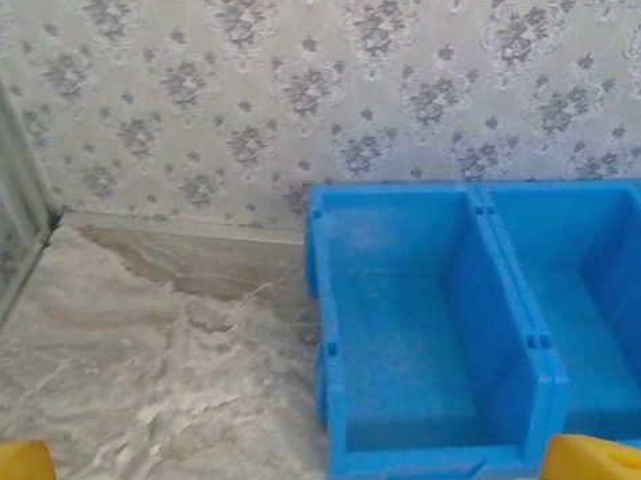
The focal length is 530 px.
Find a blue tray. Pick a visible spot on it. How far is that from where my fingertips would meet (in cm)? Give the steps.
Where the fingertips would meet: pixel (294, 468), depth ≈ 9.3 cm
Blue tray: pixel (502, 315), depth ≈ 41.1 cm
Forward = object depth − fingertip depth = 41.1 − 9.3 = 31.8 cm
Right of the fingertips ≈ 16.5 cm
Down from the fingertips ≈ 0.2 cm
Straight-line distance = √(forward² + right² + down²) = √(31.8² + 16.5² + 0.2²) = 35.8 cm
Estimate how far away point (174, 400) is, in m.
0.47
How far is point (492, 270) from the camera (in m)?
0.43
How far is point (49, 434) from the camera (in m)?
0.45
